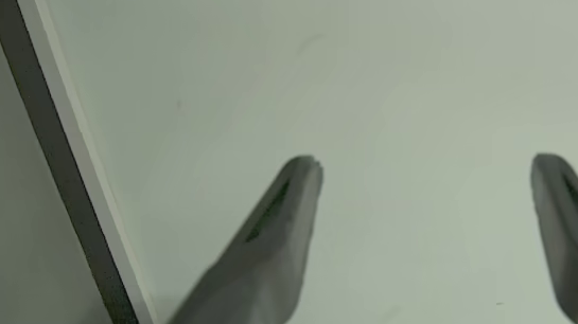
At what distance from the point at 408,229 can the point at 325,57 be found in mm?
257

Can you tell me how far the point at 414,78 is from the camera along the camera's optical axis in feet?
1.91

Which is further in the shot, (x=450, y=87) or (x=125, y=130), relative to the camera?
(x=125, y=130)

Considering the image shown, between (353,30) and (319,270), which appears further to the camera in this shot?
(319,270)

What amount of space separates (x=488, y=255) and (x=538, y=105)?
228mm

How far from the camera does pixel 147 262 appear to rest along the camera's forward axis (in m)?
0.81

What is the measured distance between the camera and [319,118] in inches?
24.96

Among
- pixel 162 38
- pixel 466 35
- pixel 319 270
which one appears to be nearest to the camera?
pixel 466 35

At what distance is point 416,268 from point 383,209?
107 millimetres

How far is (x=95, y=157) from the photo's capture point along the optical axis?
2.407ft

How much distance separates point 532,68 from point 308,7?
26.3 cm

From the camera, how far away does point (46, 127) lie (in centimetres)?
72.4

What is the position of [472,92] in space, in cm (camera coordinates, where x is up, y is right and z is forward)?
(8.0, 21.1, 57.0)

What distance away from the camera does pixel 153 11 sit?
0.62 meters

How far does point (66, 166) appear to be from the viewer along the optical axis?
2.452 feet

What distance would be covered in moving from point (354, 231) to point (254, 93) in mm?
227

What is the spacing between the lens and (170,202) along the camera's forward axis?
74.9 centimetres

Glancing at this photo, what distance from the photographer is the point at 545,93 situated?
54.9 centimetres

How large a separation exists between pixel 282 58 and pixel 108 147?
10.54 inches

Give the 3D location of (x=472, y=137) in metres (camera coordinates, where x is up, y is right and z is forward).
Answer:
(0.029, 0.220, 0.597)

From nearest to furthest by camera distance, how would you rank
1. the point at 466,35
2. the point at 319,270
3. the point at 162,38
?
the point at 466,35 < the point at 162,38 < the point at 319,270

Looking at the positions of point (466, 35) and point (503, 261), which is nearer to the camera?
point (466, 35)

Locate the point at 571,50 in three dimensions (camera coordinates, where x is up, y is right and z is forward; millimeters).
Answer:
(124, 311, 519)
